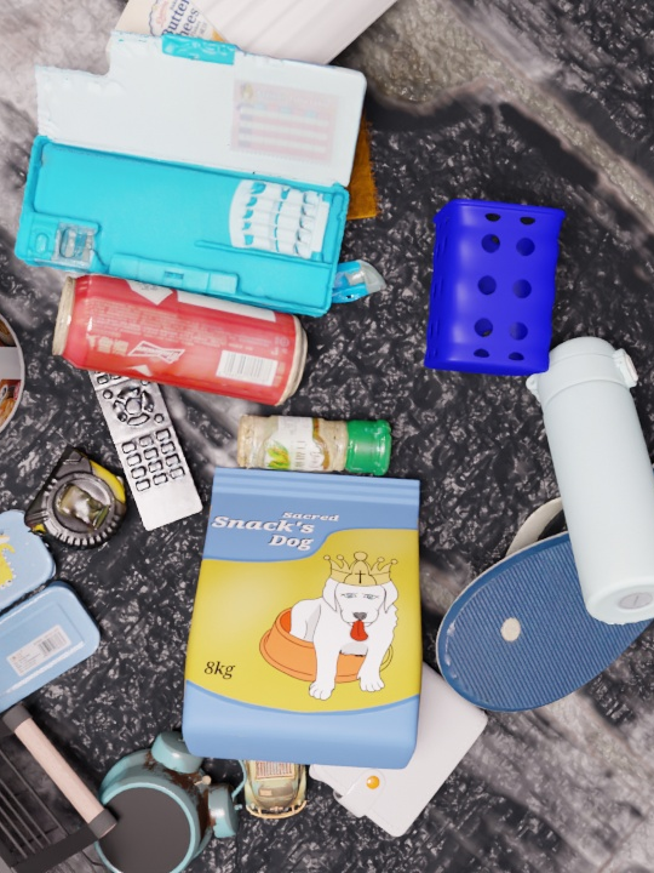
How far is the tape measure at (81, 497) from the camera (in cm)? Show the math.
Edges: (83, 451), (30, 530)
True span parallel to the image plane ~ 6.8 cm
Apparent span = sqrt((83 - 30)**2 + (530 - 451)**2) = 95 px
Focal length ~ 1110 px
Depth = focal length * true span / apparent span = 1110 * 6.8 / 95 = 79.5 cm
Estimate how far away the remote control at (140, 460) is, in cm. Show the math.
Edges: (119, 375), (173, 522)
True span parallel to the image plane ~ 11.4 cm
Apparent span = sqrt((173 - 119)**2 + (522 - 375)**2) = 157 px
Depth = focal length * true span / apparent span = 1110 * 11.4 / 157 = 80.6 cm
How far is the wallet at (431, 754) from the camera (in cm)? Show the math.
Edges: (451, 687), (348, 811)
True span parallel to the image plane ~ 12.0 cm
Apparent span = sqrt((451 - 348)**2 + (811 - 687)**2) = 161 px
Depth = focal length * true span / apparent span = 1110 * 12.0 / 161 = 82.7 cm
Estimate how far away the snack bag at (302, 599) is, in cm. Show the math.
Edges: (302, 472), (302, 764)
True span parallel to the image plane ~ 20.5 cm
Apparent span = 764 - 472 = 292 px
Depth = focal length * true span / apparent span = 1110 * 20.5 / 292 = 77.9 cm
